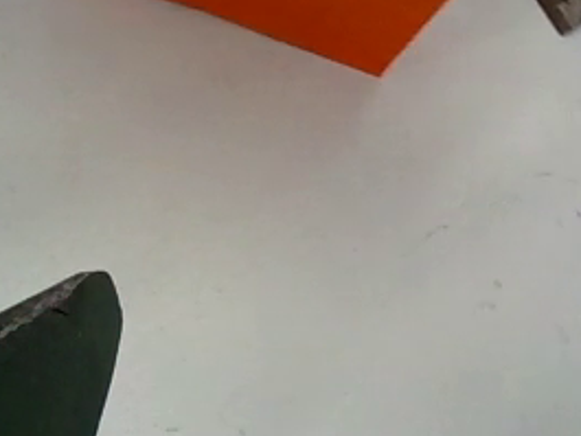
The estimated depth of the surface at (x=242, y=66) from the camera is 51.3 cm.
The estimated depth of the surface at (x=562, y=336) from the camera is 52.2 cm.
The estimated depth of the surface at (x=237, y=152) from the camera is 48.6 cm.
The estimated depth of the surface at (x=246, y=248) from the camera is 46.0 cm.
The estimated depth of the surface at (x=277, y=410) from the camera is 42.8 cm.
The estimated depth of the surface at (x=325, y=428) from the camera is 43.3 cm.
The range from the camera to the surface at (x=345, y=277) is 47.7 cm.
